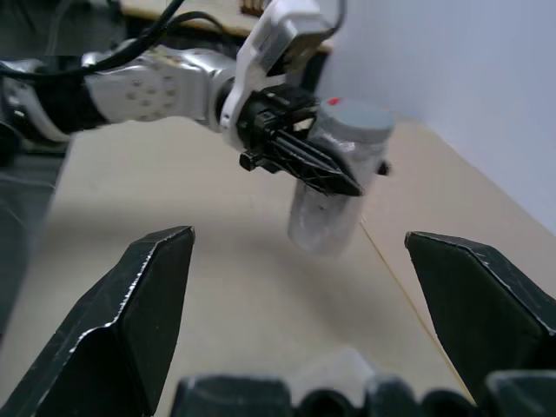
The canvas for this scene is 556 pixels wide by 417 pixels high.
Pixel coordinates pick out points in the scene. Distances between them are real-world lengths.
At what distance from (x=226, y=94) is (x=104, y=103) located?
0.100m

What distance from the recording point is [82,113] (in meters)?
0.281

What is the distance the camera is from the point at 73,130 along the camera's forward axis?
0.963 feet

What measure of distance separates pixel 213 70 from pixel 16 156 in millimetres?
183

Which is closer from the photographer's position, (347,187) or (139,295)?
(139,295)

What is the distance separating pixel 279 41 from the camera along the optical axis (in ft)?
0.690

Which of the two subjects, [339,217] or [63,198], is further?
[63,198]

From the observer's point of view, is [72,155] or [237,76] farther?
[72,155]

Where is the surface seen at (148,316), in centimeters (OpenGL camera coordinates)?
(-2.4, -2.1, -6.8)

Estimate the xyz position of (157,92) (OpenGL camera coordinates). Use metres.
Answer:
(-0.093, 0.095, -0.278)

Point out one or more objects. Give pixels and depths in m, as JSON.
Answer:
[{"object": "jar", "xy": [325, 217], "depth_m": 0.268}]

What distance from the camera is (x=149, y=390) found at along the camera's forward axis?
6.6 cm

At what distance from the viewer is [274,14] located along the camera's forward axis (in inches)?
8.23

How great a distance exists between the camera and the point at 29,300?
0.943 ft

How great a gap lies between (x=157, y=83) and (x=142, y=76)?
12mm

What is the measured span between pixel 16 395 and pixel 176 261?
4.1 centimetres

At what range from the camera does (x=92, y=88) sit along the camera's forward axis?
26.8cm

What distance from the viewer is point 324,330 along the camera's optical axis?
12.76 inches
